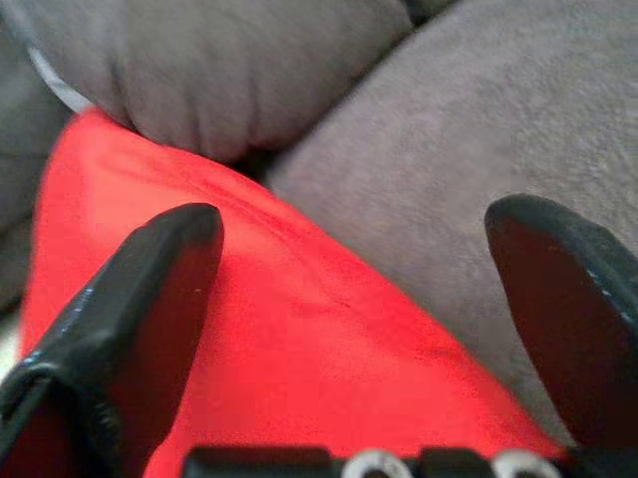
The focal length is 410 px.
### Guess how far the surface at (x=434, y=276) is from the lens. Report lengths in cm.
13.2cm from the camera.

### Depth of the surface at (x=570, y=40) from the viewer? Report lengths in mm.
Around 159mm.

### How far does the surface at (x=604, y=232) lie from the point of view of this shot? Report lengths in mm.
Depth: 75mm.

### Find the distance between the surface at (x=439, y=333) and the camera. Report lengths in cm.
11.0cm, roughly.

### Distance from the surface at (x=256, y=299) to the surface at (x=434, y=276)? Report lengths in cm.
The distance is about 5.9cm.

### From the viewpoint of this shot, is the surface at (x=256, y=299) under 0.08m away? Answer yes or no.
No

